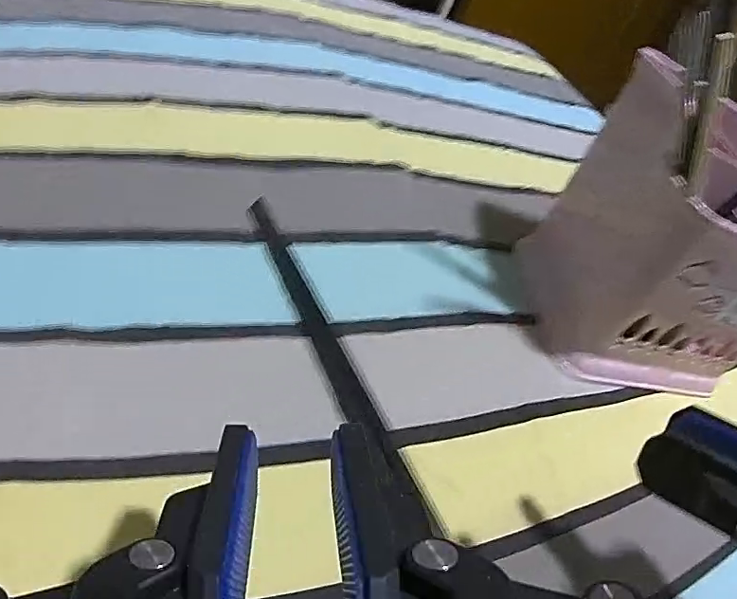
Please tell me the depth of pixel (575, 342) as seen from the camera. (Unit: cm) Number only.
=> 27.8
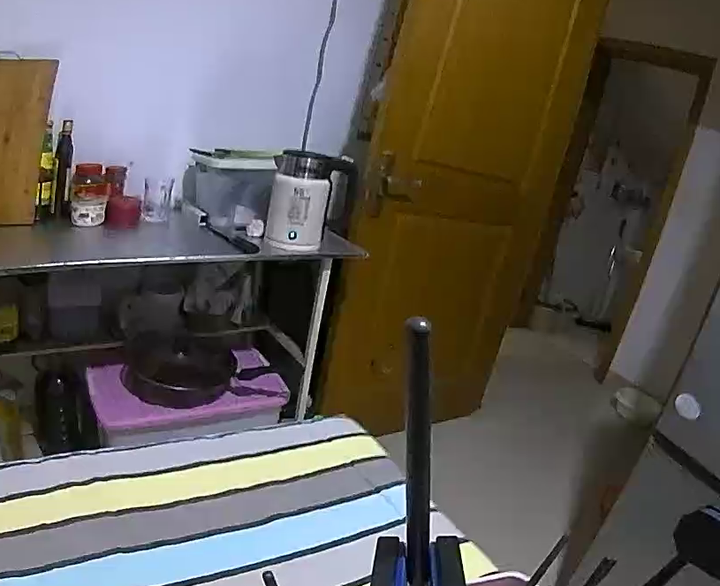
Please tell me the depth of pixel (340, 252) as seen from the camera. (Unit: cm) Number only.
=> 137.8
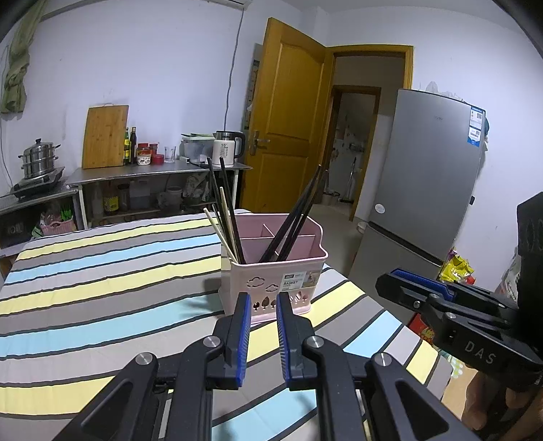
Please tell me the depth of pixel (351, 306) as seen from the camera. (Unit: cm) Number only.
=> 37.3
